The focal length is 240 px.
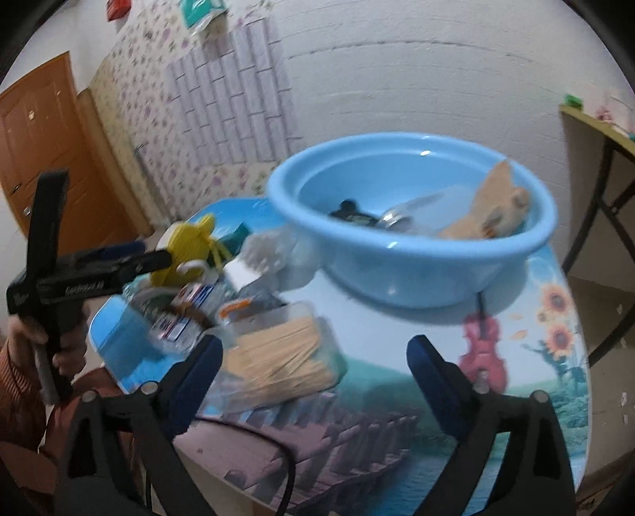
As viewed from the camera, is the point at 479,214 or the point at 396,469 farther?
the point at 479,214

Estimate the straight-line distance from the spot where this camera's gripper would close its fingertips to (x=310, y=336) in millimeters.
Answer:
41

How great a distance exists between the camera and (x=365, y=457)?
0.368 ft

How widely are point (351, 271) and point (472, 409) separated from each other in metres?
0.127

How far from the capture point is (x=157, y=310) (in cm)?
23.9

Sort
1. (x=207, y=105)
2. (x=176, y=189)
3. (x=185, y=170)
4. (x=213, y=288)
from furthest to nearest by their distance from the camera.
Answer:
(x=176, y=189)
(x=185, y=170)
(x=207, y=105)
(x=213, y=288)

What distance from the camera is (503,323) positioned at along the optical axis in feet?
0.512

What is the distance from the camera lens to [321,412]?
140 mm

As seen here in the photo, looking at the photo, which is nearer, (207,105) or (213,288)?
(213,288)

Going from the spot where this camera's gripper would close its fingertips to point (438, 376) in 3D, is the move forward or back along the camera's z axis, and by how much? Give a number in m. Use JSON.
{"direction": "back", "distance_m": 0.055}

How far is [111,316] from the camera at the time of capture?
0.248 m

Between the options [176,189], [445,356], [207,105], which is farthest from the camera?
[176,189]

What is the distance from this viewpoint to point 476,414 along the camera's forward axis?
0.054 meters

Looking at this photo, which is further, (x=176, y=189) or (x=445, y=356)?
(x=176, y=189)

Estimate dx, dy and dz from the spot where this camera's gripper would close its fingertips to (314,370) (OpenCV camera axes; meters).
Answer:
(-0.001, 0.033, 0.024)

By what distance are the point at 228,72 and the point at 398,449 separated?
42.69 inches

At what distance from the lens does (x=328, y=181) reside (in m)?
0.268

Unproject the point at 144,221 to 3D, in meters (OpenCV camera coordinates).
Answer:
(-1.432, -0.385, 1.658)

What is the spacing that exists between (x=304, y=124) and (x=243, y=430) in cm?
86.5

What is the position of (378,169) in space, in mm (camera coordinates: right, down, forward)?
(82, -125, 287)

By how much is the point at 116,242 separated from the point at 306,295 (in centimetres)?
216.9

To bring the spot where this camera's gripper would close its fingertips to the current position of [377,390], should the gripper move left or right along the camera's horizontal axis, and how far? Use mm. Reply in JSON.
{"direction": "right", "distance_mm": 41}

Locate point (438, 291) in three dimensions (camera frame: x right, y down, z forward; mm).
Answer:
(85, 17, 152)

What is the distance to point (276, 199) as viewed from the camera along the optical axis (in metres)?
0.161

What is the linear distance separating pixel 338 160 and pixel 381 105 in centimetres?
52.1

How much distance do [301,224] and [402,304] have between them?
0.101 meters

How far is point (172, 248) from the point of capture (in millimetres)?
203
